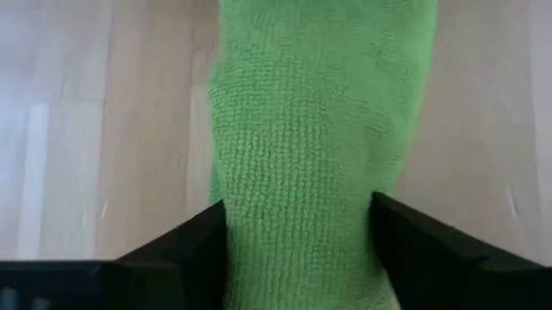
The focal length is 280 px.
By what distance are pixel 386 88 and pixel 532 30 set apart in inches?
2.49

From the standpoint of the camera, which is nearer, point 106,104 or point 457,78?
point 457,78

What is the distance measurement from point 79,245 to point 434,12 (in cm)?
19.4

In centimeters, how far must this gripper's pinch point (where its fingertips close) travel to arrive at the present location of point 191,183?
5.5

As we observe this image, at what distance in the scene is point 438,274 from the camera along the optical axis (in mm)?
66

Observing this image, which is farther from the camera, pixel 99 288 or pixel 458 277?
pixel 458 277

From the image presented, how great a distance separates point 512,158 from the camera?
0.11 m

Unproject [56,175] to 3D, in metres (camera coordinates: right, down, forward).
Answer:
(-0.115, 0.009, 0.144)

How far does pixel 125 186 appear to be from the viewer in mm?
136

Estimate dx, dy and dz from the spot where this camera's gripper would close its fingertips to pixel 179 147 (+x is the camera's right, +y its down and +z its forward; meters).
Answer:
(-0.057, -0.024, 0.022)

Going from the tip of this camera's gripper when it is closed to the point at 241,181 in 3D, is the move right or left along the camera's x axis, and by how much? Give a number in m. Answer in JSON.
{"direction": "left", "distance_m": 0.022}

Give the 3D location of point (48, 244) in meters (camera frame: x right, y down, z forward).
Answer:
(-0.117, 0.044, 0.141)

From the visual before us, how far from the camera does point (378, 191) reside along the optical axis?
10.5 centimetres

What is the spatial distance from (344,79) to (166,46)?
9.3cm

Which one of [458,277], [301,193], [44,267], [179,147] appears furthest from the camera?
[179,147]

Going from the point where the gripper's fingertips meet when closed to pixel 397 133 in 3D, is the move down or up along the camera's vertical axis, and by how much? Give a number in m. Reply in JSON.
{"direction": "up", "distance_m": 0.028}

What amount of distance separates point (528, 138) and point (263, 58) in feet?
0.34

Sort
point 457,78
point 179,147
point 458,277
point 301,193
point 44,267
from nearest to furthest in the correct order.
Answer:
1. point 44,267
2. point 458,277
3. point 301,193
4. point 457,78
5. point 179,147

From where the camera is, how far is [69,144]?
14.4 centimetres

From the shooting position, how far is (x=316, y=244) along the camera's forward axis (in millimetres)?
89

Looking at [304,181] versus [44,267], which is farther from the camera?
[304,181]

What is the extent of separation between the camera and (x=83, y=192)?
14.0 centimetres

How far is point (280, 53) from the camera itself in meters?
0.10

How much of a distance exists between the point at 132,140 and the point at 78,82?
47 millimetres

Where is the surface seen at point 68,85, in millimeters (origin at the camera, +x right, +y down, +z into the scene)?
(-112, -38, 147)

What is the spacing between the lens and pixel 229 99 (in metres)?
0.10

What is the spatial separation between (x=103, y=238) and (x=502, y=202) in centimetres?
17.5
